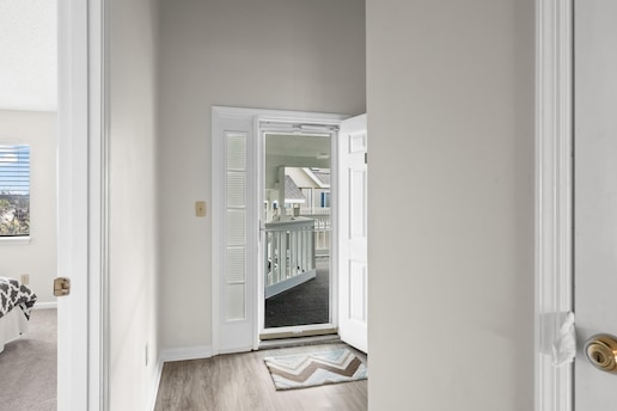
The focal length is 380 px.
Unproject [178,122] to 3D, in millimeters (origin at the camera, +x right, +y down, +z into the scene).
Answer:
(-1051, -672, 2961)

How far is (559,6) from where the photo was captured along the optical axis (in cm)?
80

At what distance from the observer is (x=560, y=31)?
0.80 m

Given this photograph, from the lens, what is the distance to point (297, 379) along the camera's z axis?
2691mm

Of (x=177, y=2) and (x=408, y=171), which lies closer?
(x=408, y=171)

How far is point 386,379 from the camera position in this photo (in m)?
1.40

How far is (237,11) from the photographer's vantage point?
3.15 m

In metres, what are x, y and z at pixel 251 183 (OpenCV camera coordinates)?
(-0.49, -0.19, 3.20)

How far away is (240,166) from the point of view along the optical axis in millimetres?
3178

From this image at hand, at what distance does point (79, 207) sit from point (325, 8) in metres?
3.11

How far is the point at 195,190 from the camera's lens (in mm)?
3020

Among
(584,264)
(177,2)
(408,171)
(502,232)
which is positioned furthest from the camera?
(177,2)

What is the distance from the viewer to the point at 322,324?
3642mm

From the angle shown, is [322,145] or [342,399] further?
[322,145]

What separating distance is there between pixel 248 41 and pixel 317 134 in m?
1.02

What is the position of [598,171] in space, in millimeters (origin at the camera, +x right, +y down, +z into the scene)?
(561, -67, 764)

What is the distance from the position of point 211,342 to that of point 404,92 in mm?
2573

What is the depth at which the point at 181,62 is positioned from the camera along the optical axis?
298 cm

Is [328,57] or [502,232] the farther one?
[328,57]

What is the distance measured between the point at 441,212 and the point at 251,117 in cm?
235

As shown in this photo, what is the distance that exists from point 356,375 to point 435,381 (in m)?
1.76

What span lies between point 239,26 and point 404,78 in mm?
2353

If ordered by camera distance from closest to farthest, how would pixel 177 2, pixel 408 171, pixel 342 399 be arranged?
pixel 408 171 < pixel 342 399 < pixel 177 2
